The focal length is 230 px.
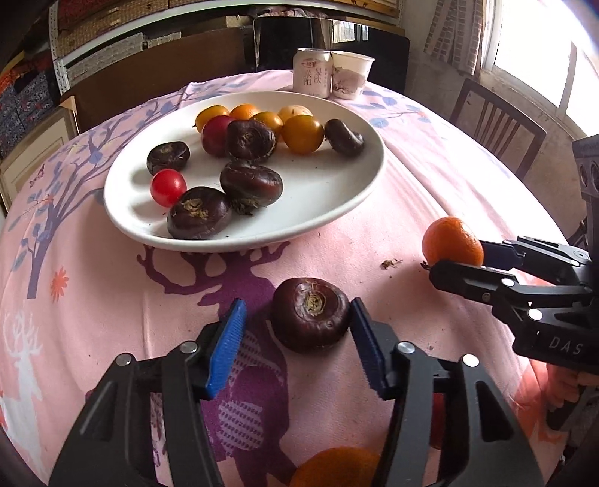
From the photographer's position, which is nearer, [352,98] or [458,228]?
[458,228]

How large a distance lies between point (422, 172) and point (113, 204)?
0.287 meters

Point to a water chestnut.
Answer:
[310, 313]

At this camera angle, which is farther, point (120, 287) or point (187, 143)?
point (187, 143)

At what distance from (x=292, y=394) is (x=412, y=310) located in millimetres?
88

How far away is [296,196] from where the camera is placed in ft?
0.561

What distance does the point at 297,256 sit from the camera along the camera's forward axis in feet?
0.489

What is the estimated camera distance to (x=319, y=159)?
0.202m

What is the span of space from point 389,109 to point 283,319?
35.9cm

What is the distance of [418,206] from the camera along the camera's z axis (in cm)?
18.3

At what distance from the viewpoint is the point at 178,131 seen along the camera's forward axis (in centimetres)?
22.3

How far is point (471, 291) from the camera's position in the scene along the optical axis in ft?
0.312

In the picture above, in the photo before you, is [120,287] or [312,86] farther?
[312,86]

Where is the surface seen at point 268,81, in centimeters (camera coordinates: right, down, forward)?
(-5.7, -33.9, 38.3)

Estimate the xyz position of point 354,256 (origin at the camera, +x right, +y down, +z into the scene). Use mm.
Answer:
(39, 6, 152)

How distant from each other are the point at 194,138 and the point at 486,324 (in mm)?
331

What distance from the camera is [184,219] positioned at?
0.395ft

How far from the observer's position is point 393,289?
13.8cm
